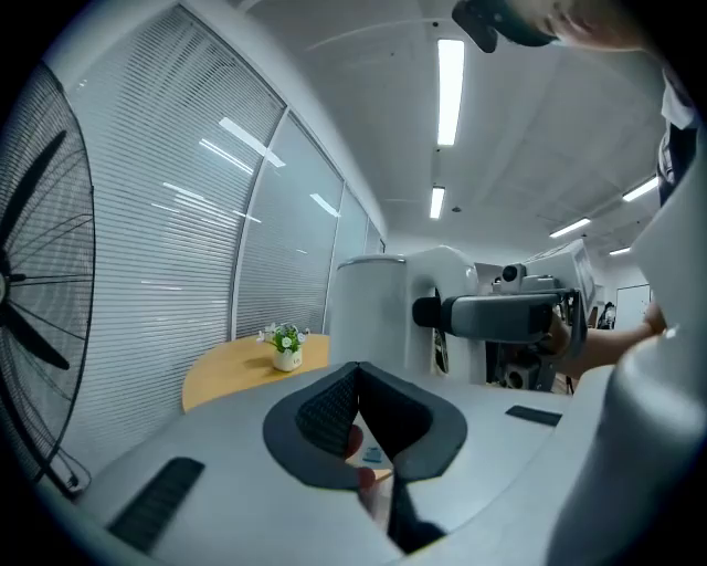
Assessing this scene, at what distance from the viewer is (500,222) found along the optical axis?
3262 millimetres

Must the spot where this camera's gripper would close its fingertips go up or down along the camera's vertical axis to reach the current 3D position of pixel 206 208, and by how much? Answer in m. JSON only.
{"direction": "up", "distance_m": 0.406}

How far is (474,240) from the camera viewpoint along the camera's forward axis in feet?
11.646

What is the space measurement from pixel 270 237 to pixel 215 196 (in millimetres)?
417

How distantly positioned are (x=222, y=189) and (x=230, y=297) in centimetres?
58.0

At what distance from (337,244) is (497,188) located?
3.489 m

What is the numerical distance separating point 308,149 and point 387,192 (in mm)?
2498

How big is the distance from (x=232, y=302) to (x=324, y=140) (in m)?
1.567

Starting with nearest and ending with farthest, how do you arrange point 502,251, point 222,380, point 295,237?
point 222,380
point 295,237
point 502,251

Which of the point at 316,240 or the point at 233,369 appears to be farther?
the point at 316,240

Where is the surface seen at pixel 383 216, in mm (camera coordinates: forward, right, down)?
(3542, 658, -1478)

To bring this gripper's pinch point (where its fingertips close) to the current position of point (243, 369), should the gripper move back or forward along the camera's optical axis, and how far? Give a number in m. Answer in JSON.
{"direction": "forward", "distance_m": 0.402}

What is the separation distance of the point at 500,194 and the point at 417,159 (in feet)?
6.900

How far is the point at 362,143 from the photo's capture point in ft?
6.600

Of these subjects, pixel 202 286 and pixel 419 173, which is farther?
pixel 419 173

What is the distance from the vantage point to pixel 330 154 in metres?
1.421

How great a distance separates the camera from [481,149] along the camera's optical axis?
5.962ft

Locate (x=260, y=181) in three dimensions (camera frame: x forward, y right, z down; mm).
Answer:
(821, -556, -594)

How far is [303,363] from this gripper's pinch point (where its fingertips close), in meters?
0.677

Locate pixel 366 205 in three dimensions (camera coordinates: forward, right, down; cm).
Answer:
(246.4, 18.5, -120.9)

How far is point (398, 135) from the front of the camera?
1.878 metres

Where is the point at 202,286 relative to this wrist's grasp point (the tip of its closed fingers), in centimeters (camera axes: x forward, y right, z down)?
(54.4, -75.4, -3.1)

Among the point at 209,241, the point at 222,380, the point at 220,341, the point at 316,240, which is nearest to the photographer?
the point at 222,380

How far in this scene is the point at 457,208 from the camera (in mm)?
2618

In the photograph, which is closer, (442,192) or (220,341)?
(220,341)

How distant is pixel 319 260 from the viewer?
5.148 feet

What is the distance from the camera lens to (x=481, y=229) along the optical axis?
3462 millimetres
